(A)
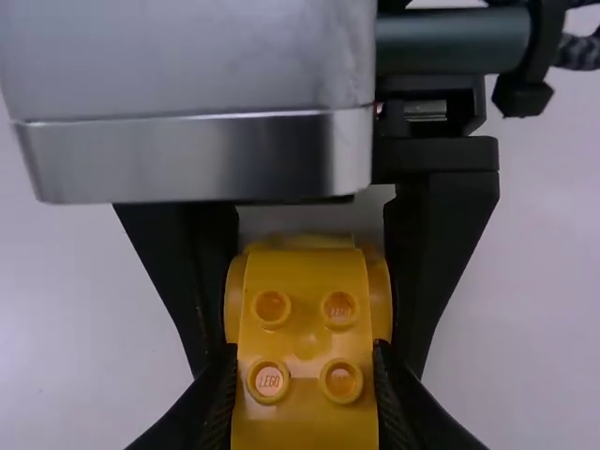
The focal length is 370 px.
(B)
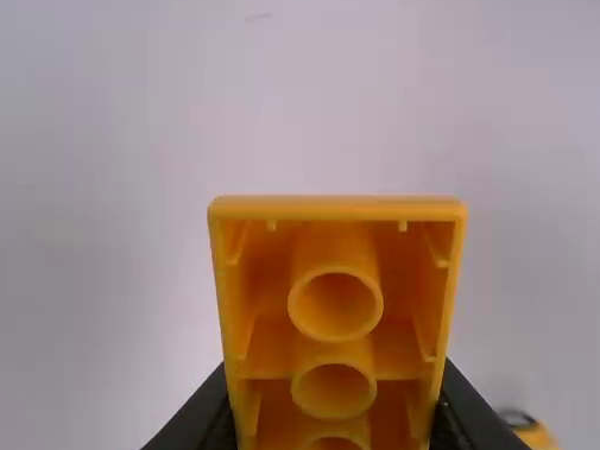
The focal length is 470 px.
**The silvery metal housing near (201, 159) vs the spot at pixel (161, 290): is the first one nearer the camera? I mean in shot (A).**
Yes.

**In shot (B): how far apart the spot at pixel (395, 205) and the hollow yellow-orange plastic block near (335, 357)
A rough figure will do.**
The segment joining the spot at pixel (395, 205) and the hollow yellow-orange plastic block near (335, 357) has a length of 0.03 metres.

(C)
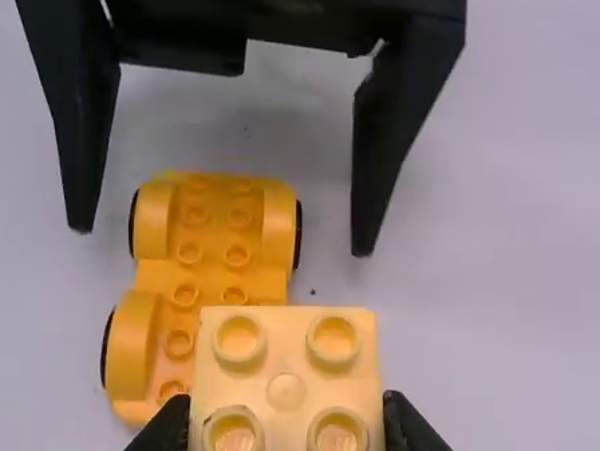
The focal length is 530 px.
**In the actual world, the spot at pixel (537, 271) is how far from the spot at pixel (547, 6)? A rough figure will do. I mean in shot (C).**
Straight-line distance, the spot at pixel (537, 271) to the spot at pixel (547, 6): 0.20 metres.

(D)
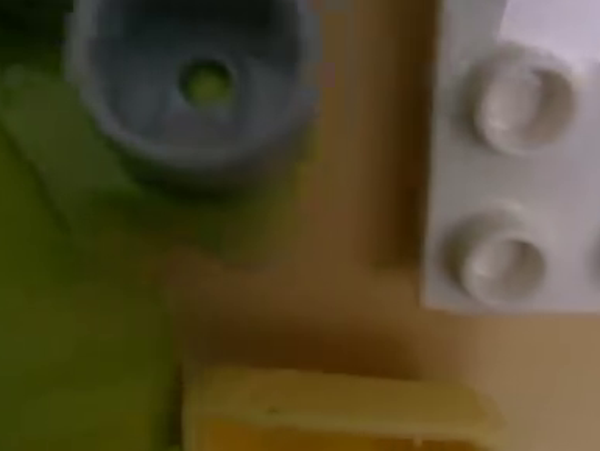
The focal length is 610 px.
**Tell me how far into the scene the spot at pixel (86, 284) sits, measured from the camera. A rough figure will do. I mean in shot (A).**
Seen from the camera, the spot at pixel (86, 284) lies at a depth of 0.16 metres.

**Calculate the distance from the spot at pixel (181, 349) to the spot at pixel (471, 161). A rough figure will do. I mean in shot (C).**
A straight line from the spot at pixel (181, 349) to the spot at pixel (471, 161) would be 0.16 metres long.

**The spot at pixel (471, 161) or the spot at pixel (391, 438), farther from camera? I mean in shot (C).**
Comparing the spot at pixel (391, 438) and the spot at pixel (471, 161), the more distant object is the spot at pixel (471, 161).

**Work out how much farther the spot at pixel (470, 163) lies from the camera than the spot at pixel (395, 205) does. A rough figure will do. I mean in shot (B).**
Along the optical axis, the spot at pixel (470, 163) is offset behind the spot at pixel (395, 205) by 0.28 metres.

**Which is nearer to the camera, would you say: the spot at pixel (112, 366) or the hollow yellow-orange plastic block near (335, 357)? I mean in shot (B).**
Comparing the spot at pixel (112, 366) with the hollow yellow-orange plastic block near (335, 357), the nearer to the camera is the hollow yellow-orange plastic block near (335, 357).

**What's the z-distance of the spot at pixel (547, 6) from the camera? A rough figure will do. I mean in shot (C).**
The distance from the camera to the spot at pixel (547, 6) is 0.33 metres.

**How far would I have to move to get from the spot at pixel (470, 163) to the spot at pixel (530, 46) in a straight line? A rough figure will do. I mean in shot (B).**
In the real scene, the spot at pixel (470, 163) and the spot at pixel (530, 46) are separated by 0.14 metres, point to point.

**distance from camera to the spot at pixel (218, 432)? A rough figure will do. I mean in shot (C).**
Seen from the camera, the spot at pixel (218, 432) lies at a depth of 0.08 metres.

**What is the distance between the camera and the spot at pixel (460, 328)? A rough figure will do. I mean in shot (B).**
From where the picture was taken, the spot at pixel (460, 328) is about 0.33 metres away.

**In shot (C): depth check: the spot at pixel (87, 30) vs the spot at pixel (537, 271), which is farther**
Depth comparison of the spot at pixel (87, 30) and the spot at pixel (537, 271): the farther is the spot at pixel (537, 271).

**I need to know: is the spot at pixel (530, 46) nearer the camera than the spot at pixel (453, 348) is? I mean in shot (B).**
No.

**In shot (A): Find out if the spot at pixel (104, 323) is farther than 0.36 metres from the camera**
No.

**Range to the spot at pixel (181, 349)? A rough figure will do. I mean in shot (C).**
From the lens, the spot at pixel (181, 349) is about 0.16 metres away.

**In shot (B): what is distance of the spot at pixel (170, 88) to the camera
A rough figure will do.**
The distance between the lens and the spot at pixel (170, 88) is 0.27 metres.

